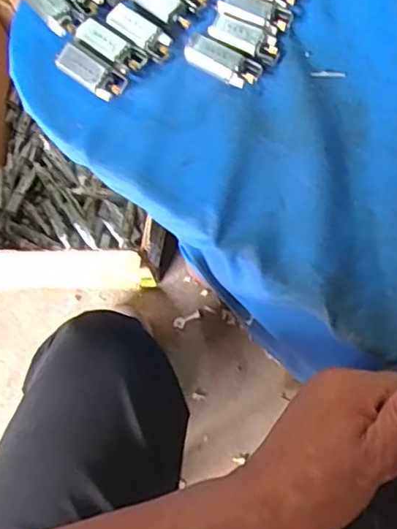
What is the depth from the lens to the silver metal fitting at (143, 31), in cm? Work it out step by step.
Edges: (111, 10), (168, 53)
Physical span across the view ≈ 4.6 cm
Apparent span = sqrt((168 - 111)^2 + (53 - 10)^2) = 71 px
Focal length ≈ 580 px
Depth = focal length * physical span / apparent span = 580 * 4.6 / 71 = 37.6 cm
